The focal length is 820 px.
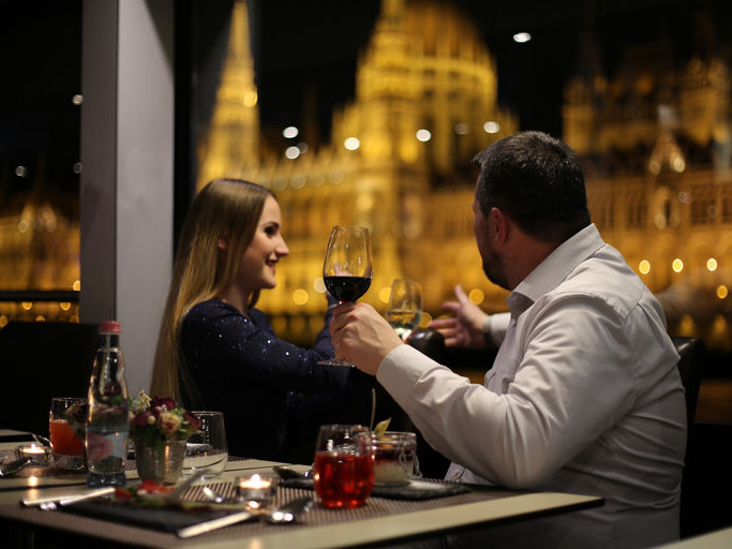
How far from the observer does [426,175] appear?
309 centimetres

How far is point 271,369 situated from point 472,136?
1228 millimetres

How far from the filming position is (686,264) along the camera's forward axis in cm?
243

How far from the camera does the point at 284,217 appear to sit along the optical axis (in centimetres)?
360

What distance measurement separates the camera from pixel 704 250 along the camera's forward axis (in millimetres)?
2397

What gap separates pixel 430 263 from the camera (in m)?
3.05

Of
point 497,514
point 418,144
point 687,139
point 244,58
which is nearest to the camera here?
point 497,514

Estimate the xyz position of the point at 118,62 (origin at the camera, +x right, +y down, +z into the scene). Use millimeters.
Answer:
(-1021, -873, 3399)

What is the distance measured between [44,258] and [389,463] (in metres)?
3.12

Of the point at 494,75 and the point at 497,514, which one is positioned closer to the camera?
the point at 497,514

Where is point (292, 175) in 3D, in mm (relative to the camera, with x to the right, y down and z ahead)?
(-323, -434, 3591)

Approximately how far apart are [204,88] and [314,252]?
974 mm

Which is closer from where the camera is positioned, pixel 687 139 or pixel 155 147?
pixel 687 139

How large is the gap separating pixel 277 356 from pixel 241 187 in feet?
1.99

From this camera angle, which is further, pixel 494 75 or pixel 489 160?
pixel 494 75

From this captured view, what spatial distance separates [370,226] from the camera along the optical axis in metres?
3.24

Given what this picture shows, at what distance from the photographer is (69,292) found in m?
3.64

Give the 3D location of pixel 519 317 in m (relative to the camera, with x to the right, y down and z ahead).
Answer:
(0.32, 0.09, 1.69)

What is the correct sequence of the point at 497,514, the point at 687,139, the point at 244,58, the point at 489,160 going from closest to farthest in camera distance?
the point at 497,514, the point at 489,160, the point at 687,139, the point at 244,58

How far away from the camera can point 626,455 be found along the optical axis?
1.50 meters

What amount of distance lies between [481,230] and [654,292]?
0.95 m

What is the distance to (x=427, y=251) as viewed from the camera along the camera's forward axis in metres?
3.07

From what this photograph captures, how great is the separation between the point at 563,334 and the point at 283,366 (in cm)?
100
